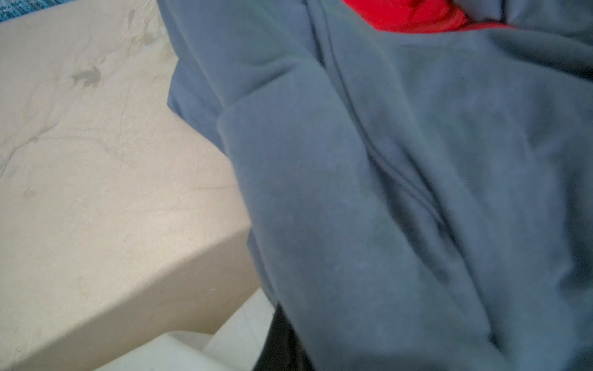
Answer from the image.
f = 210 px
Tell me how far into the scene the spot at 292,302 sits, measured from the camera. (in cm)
Approx. 6.5 centimetres

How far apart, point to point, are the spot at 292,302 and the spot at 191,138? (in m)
Approx. 0.146 metres

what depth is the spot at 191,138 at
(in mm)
Approx. 165 millimetres

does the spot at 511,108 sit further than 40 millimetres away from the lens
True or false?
True

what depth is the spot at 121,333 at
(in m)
Approx. 0.146 metres

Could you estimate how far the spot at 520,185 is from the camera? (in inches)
Approx. 3.4 inches

